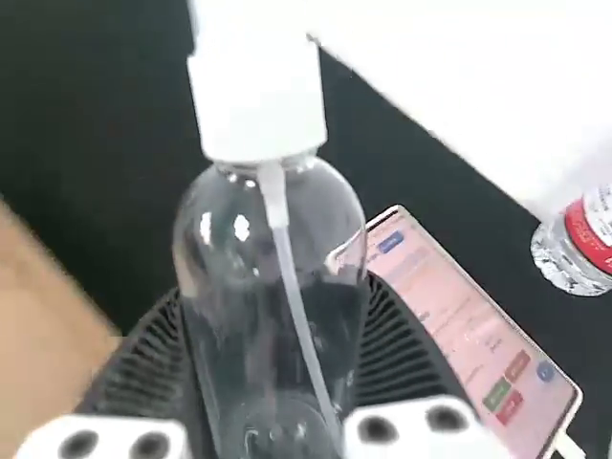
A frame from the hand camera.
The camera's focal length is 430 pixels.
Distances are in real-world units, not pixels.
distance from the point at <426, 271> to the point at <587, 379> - 12.4 centimetres
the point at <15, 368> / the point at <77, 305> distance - 3.7 centimetres
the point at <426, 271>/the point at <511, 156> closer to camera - The point at <426, 271>
